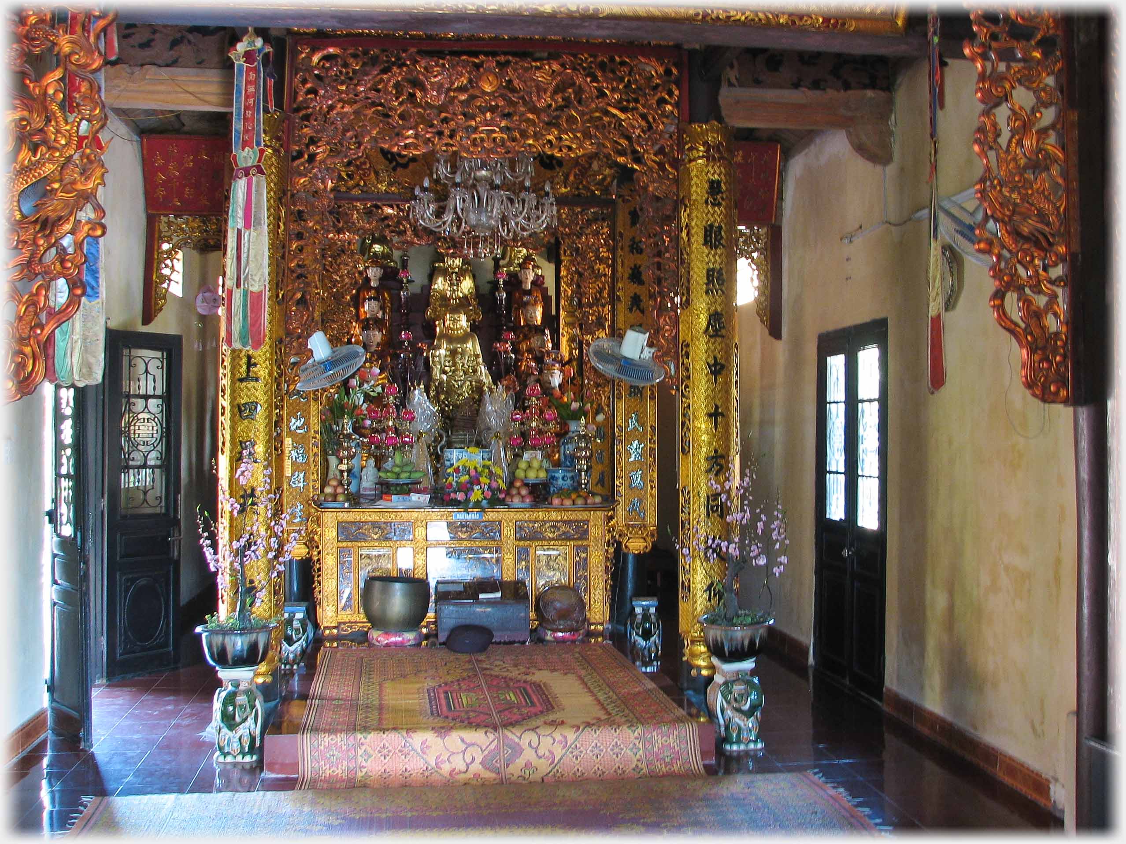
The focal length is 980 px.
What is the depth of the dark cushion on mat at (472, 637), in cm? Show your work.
Endpoints: (447, 637), (492, 640)
Physical size ≈ 28.8 cm
Apparent size = √((492 - 447)² + (640 - 637)²) = 45 px
Distance from the camera = focal length × physical size / apparent size = 980 × 28.8 / 45 = 627.2 cm
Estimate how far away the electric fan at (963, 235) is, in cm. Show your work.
Endpoints: (969, 188), (982, 267)
Physical size ≈ 39.2 cm
Apparent size = √((982 - 969)² + (267 - 188)²) = 80 px
Distance from the camera = focal length × physical size / apparent size = 980 × 39.2 / 80 = 480.2 cm
